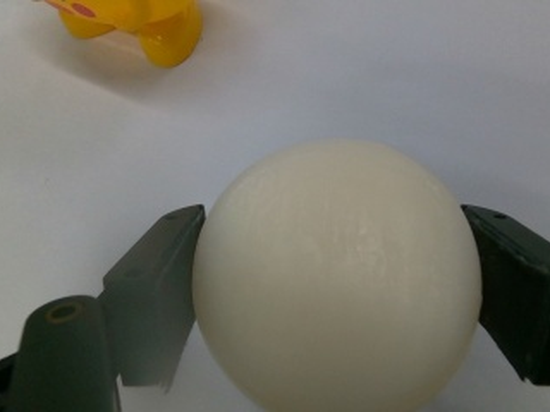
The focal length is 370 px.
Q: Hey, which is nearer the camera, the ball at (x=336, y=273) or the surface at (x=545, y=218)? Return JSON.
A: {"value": "ball at (x=336, y=273)"}
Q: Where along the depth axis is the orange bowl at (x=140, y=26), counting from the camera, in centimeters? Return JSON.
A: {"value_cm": 18.7}
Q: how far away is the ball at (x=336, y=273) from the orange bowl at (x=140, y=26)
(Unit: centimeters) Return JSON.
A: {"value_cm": 17.3}
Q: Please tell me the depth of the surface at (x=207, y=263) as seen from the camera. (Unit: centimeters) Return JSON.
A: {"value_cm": 8.1}
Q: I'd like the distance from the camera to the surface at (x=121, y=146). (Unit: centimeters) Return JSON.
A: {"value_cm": 19.5}
